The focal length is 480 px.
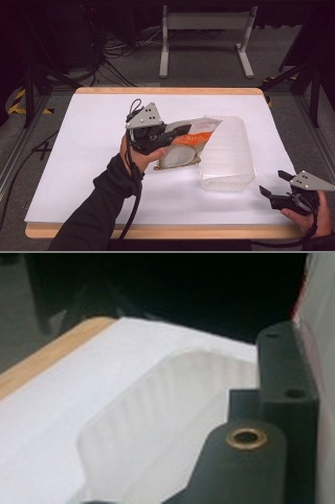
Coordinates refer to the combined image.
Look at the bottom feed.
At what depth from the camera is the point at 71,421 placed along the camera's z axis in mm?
472

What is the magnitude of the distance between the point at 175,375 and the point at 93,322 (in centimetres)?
30.1

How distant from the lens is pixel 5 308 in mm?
2235

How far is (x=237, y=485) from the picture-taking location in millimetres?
66

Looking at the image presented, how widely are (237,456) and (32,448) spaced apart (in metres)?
0.400

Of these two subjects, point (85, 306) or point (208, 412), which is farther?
point (85, 306)

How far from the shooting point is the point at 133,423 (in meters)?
0.349

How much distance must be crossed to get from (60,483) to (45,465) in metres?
0.028

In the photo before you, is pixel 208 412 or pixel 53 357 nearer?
pixel 208 412

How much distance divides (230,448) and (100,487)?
0.262 metres

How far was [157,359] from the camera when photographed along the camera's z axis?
54.2cm

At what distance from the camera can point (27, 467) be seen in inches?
16.91

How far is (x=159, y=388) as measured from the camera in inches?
14.60

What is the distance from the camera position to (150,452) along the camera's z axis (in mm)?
365

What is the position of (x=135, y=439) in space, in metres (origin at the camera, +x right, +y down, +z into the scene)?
(-0.021, 0.043, 0.352)

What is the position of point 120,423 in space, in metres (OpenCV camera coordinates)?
(-0.030, 0.031, 0.340)

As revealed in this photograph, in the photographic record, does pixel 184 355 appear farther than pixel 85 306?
No
